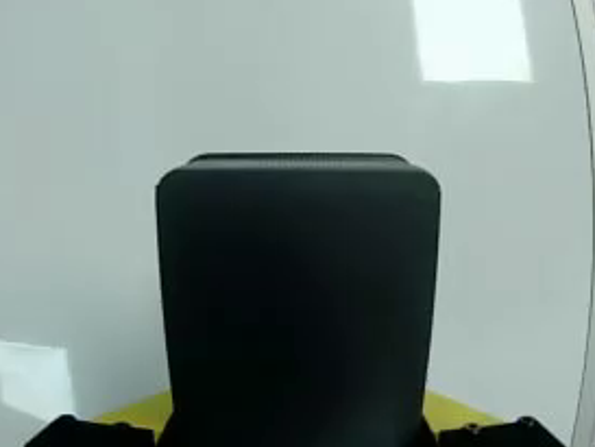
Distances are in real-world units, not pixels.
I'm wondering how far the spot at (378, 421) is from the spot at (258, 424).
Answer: 0.02 metres
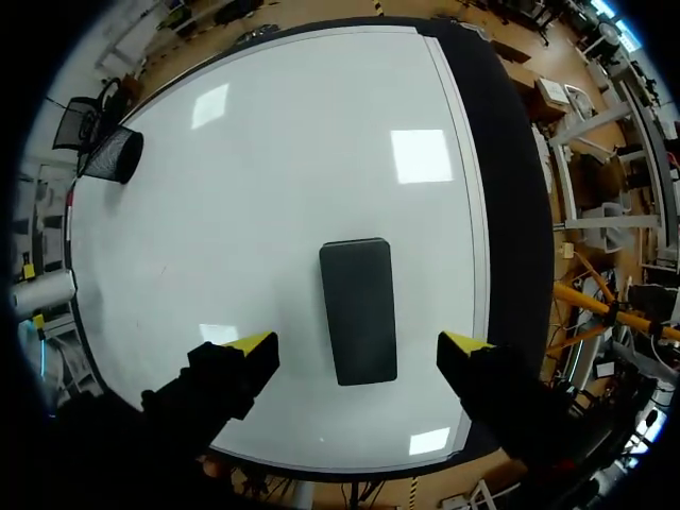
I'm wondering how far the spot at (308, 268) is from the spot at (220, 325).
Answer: 0.12 metres
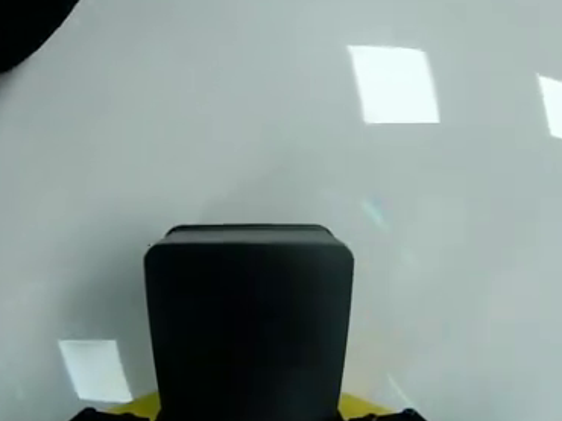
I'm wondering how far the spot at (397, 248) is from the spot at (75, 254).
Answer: 0.12 metres
